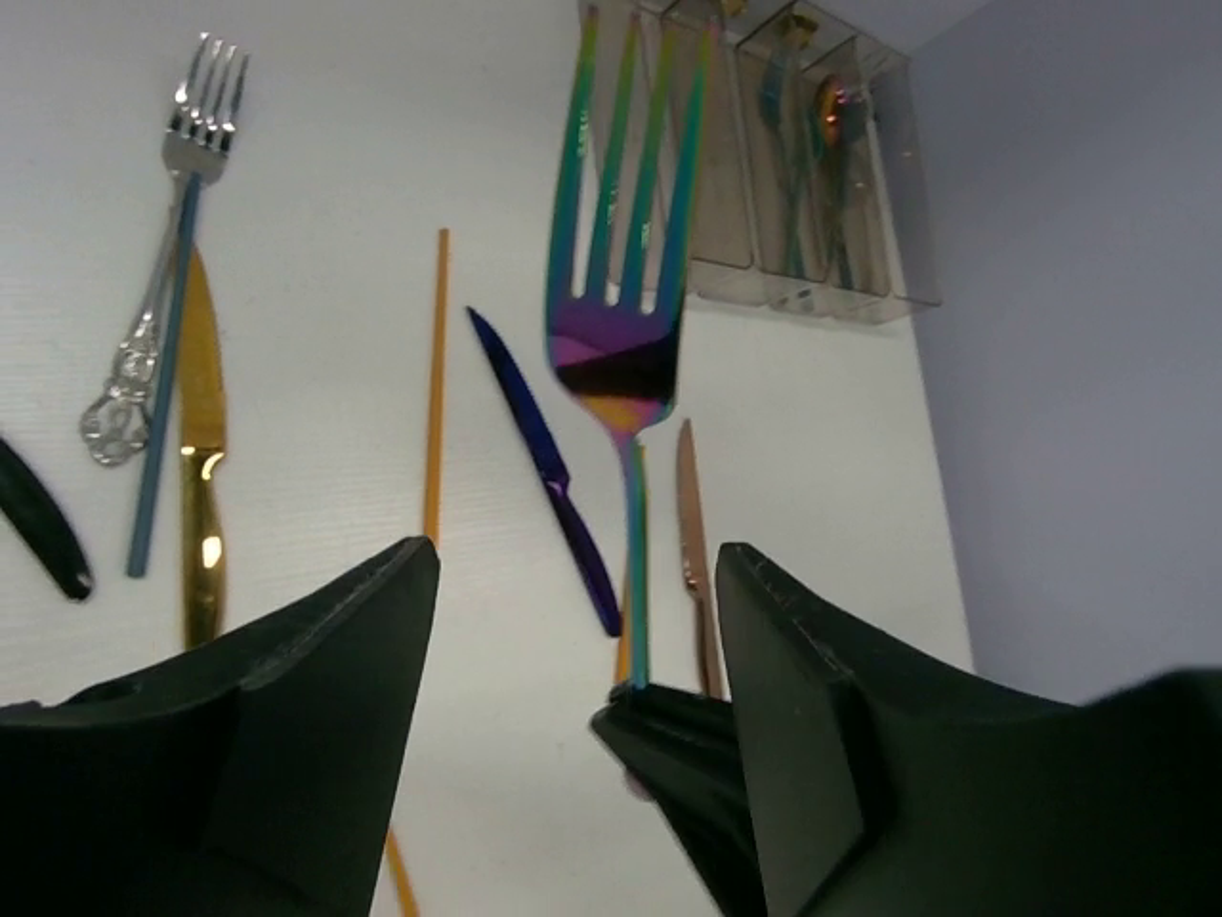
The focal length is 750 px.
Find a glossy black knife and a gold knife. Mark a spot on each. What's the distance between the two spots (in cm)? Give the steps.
Glossy black knife: pixel (545, 453), depth ≈ 44.3 cm
Gold knife: pixel (201, 390), depth ≈ 33.8 cm
Offset across the image ≈ 15.1 cm
Depth offset = 44.3 - 33.8 = 10.5 cm
Total distance = √(offset across the image² + depth offset²) = √(15.1² + 10.5²) = 18.4 cm
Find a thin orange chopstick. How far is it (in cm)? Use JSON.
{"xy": [434, 390], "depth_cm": 40.8}
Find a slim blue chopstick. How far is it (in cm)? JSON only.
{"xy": [149, 478], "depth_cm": 32.1}
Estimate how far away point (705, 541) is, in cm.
51.3
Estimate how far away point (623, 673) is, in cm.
45.9
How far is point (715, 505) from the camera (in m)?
0.524
